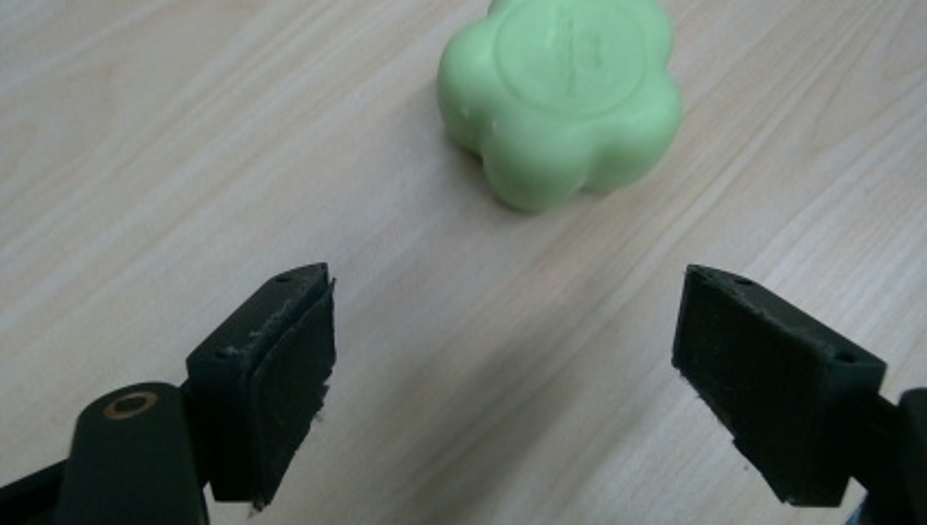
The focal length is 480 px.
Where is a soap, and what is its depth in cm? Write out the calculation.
Pixel: (560, 99)
Edge pixels: (440, 106), (678, 106)
Size in pixels = 678 - 440 = 238 px
Real size ≈ 6.1 cm
Depth = focal length * real size / size in pixels = 480 * 6.1 / 238 = 12.3 cm
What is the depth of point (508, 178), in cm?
12.3
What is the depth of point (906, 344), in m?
0.134
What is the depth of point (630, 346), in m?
0.134
